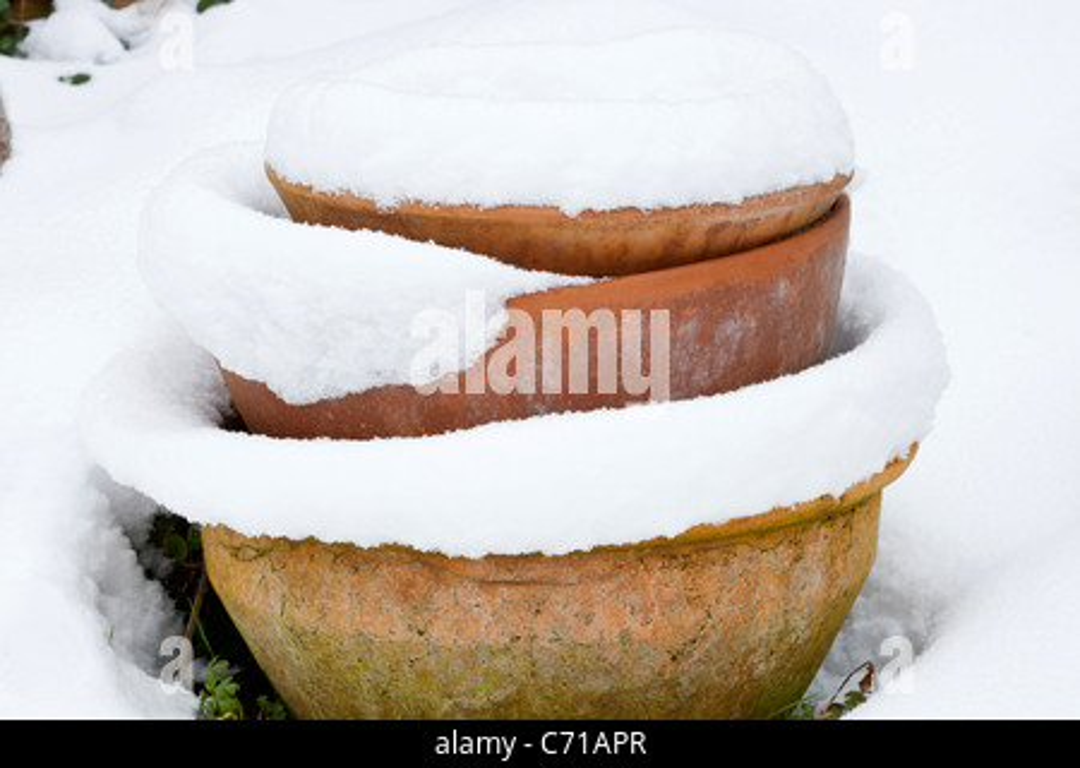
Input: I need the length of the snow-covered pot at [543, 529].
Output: 36.6 centimetres
